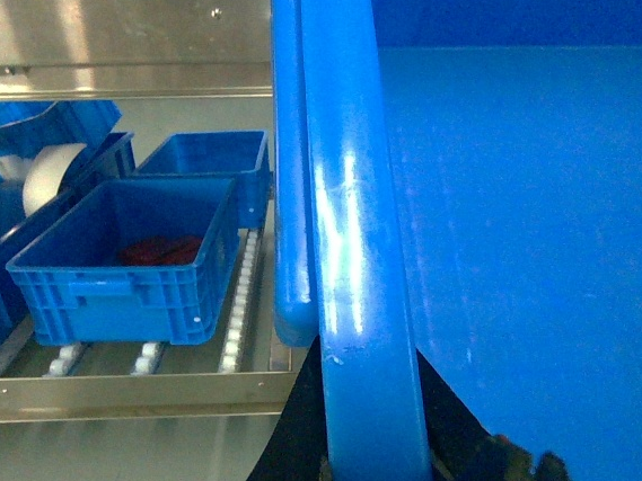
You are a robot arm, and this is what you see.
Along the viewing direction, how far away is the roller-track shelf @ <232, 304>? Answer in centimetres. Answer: around 97.4cm
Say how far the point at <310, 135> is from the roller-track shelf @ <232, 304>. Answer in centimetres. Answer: around 91.3cm
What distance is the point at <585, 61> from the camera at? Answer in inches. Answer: around 11.7in
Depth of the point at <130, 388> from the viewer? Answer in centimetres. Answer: around 75.0cm
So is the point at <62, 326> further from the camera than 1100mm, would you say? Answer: nope
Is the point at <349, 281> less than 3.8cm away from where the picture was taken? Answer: nope
